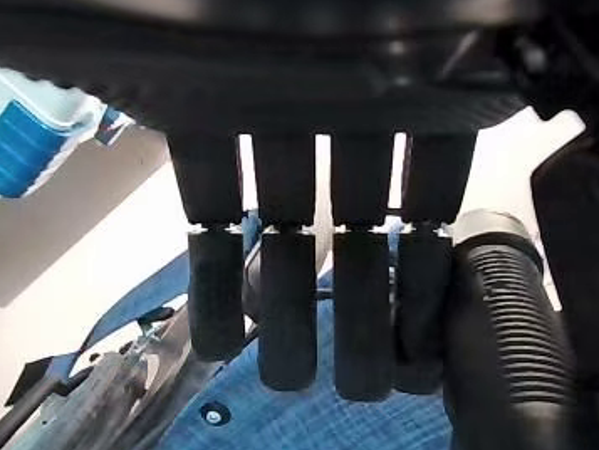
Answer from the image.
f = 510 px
How far is the spot at (5, 296) beyond the spot at (235, 318) as seen from the camera?
Answer: Along the optical axis, the spot at (5, 296) lies beyond the spot at (235, 318) by 66.2 centimeters.
The spot at (457, 249) is how far from the camera?
Answer: In this image, the depth of the spot at (457, 249) is roughly 12.0 centimeters.
If you measured straight from the spot at (235, 318) to the spot at (572, 279) with a ruler, what would you get?
Answer: The spot at (235, 318) and the spot at (572, 279) sit about 7.7 centimeters from each other.
I'm trying to figure out how much farther back the spot at (260, 177) is than the spot at (559, 408). Any idea?
Answer: The depth of the spot at (260, 177) minus the depth of the spot at (559, 408) comes out to 4.4 centimeters.
